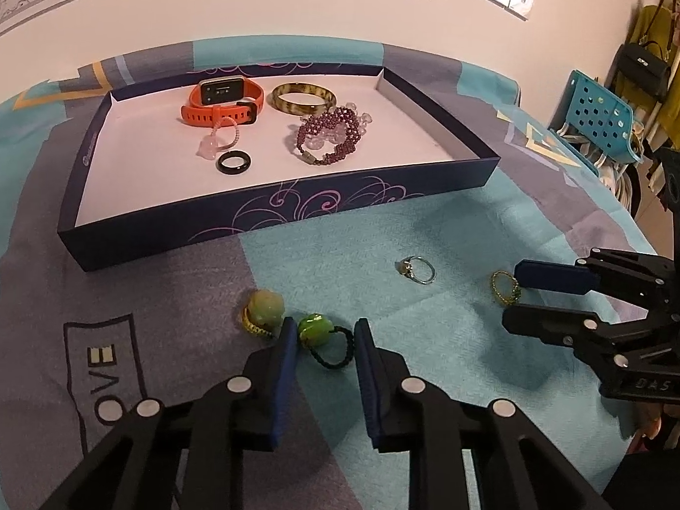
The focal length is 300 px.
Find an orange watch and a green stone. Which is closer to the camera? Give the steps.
Orange watch: at (204, 109), depth: about 20.1 cm
Green stone: at (316, 329), depth: about 12.1 cm
Depths: 12.1 < 20.1
Answer: green stone
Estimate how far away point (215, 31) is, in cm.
26.8
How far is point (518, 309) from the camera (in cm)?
12.9
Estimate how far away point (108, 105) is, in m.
0.194
